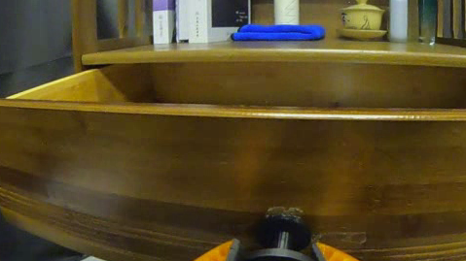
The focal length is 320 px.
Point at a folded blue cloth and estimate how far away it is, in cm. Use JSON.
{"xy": [277, 32], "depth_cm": 48.9}
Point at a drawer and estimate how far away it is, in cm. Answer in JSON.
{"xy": [305, 168], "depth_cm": 13.4}
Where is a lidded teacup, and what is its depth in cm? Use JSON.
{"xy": [363, 16], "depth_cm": 49.8}
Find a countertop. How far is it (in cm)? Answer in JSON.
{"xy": [313, 52], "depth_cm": 29.3}
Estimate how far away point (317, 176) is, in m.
0.134
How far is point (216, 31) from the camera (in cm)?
47.4
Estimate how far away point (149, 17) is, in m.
0.484
